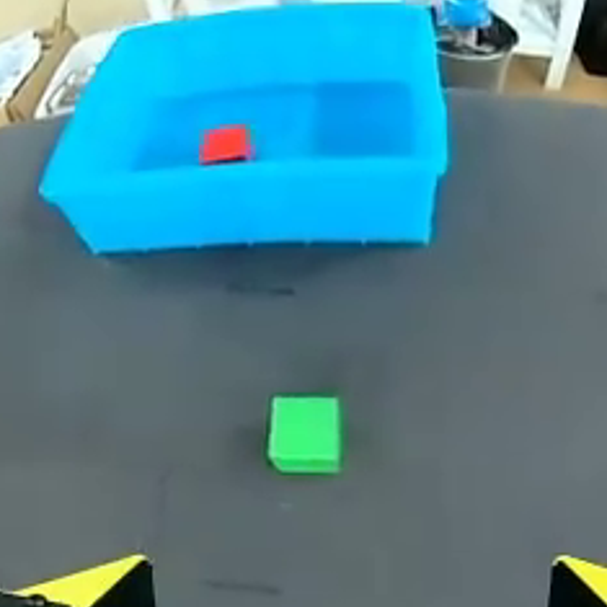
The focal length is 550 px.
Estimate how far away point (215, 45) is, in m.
0.329
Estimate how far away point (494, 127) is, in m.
0.350
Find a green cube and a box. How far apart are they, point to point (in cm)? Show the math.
Green cube: pixel (306, 432), depth ≈ 24.1 cm
Box: pixel (251, 210), depth ≈ 28.1 cm
Offset across the image ≈ 12.0 cm
Depth offset = 28.1 - 24.1 = 4.0 cm
Distance = √(offset across the image² + depth offset²) = √(12.0² + 4.0²) = 12.6 cm
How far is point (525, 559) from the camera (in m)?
0.243
